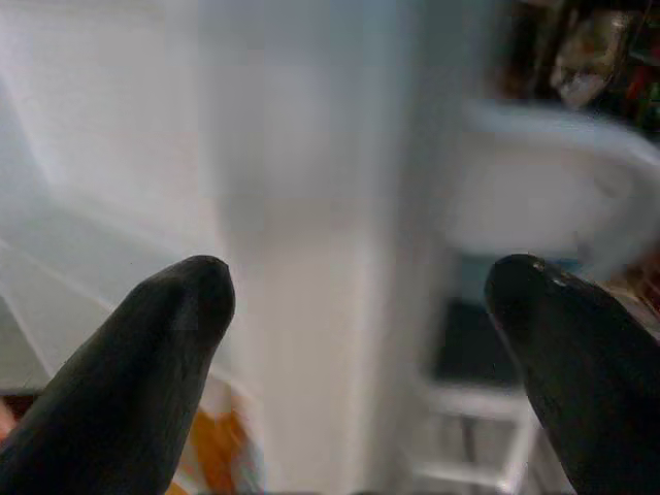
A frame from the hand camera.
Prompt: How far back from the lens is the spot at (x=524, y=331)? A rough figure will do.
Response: I'd estimate 9 cm.

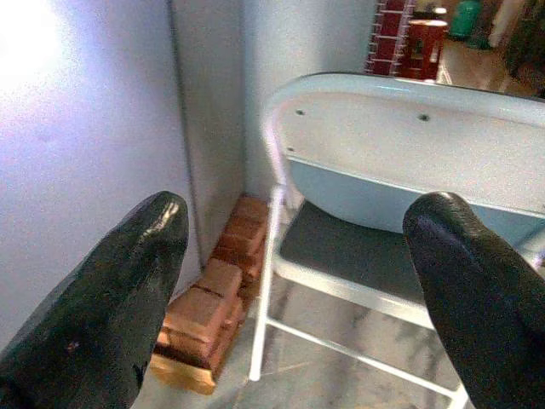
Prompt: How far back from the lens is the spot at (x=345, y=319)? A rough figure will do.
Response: I'd estimate 96 cm.

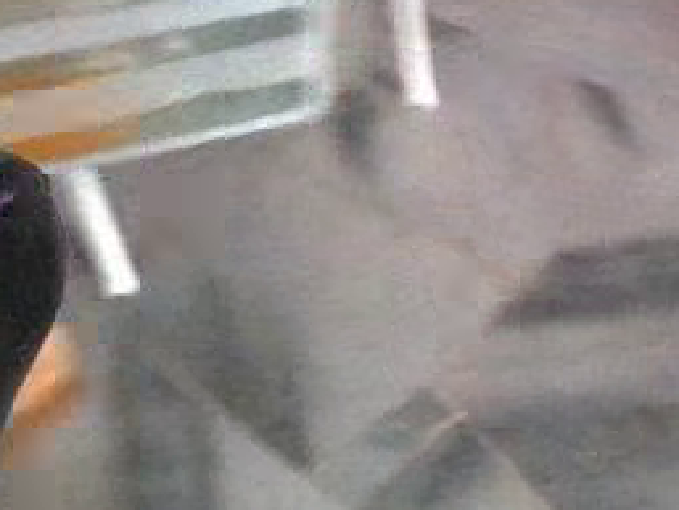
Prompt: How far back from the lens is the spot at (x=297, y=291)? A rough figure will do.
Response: I'd estimate 105 cm.

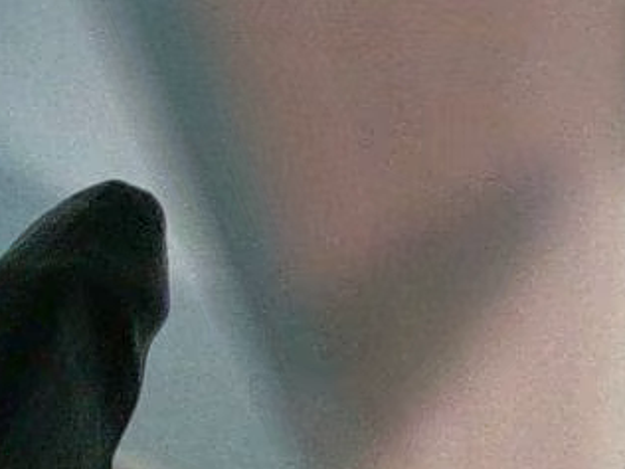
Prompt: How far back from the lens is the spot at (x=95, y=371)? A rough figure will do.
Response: I'd estimate 8 cm.

